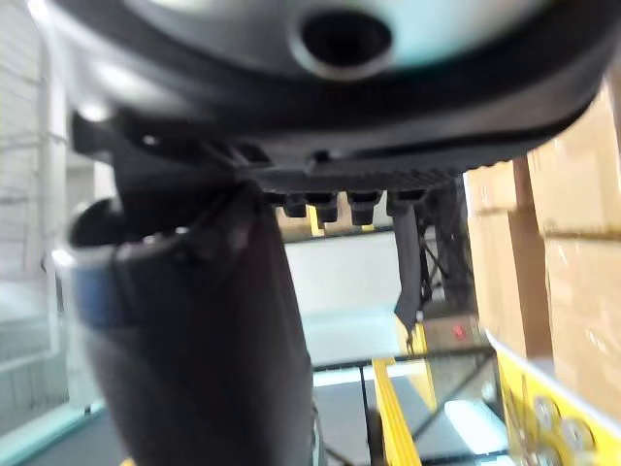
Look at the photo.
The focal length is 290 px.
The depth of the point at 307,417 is 3.1 inches.
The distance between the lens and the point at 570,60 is 1.9 inches.
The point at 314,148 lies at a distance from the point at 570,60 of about 1.8 inches.
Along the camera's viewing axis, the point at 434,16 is 1.7 inches out.
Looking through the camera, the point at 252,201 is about 2.6 inches away.
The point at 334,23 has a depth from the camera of 1.8 inches.
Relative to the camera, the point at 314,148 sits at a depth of 2.4 inches.
